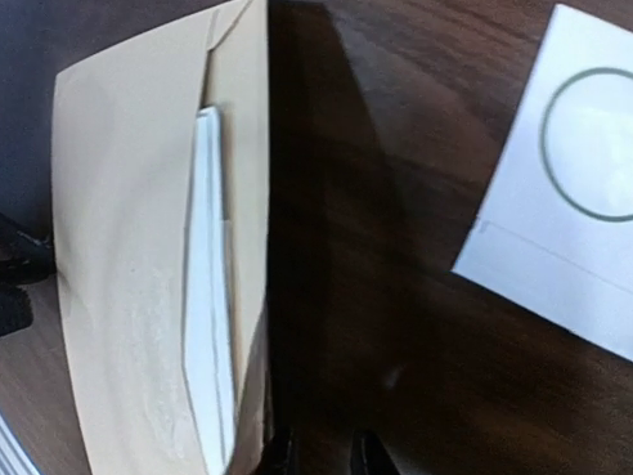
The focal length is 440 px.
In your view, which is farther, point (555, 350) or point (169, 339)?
point (169, 339)

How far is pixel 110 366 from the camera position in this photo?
15.3cm

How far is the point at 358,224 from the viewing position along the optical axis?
105mm

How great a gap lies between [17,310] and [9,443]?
0.620ft

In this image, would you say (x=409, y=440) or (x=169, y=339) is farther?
(x=169, y=339)

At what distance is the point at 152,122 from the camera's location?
5.20 inches

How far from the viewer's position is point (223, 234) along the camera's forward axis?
120mm

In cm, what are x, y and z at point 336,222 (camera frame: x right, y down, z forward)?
(0.5, -0.4, 10.8)

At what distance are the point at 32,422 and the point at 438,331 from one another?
0.790 ft

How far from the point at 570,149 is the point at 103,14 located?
171 mm

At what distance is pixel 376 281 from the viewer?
0.343 feet

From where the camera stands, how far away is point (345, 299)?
0.356ft

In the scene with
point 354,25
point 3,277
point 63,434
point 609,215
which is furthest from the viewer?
point 63,434

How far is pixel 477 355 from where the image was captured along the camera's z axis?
94 mm

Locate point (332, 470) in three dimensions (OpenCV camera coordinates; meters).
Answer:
(0.005, 0.068, 0.114)

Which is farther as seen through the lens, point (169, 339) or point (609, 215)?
point (169, 339)

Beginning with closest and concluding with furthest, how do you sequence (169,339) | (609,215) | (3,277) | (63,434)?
(609,215) → (169,339) → (3,277) → (63,434)

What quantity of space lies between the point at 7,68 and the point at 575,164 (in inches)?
10.49

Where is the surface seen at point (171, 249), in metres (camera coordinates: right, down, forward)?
(-0.045, 0.004, 0.130)

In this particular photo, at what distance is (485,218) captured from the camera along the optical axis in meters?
0.091

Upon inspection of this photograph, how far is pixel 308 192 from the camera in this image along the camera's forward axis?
0.111 metres

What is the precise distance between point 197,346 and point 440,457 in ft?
0.253

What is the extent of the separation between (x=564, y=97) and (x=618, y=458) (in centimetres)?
8.6
